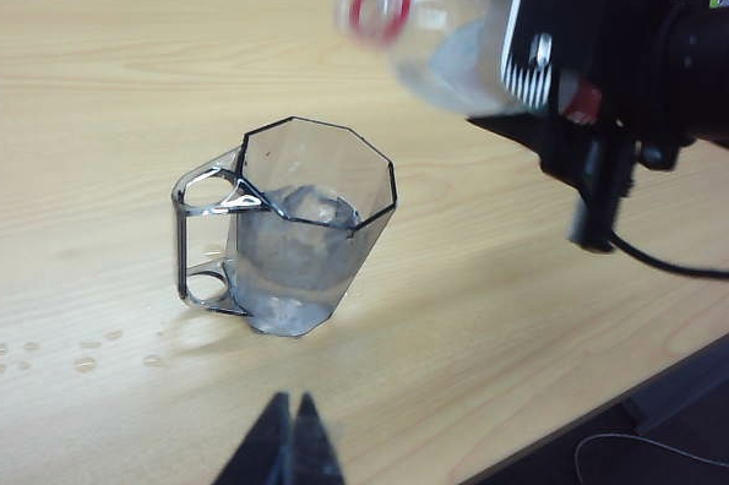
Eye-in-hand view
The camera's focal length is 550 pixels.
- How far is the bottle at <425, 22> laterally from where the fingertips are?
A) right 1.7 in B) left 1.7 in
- A
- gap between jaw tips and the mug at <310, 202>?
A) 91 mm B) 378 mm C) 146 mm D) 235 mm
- D
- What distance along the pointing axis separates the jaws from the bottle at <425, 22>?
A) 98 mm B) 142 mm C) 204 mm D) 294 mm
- C
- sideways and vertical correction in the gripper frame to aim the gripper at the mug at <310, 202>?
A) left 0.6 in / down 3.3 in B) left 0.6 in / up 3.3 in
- A
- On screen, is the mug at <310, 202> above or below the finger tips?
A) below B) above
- B
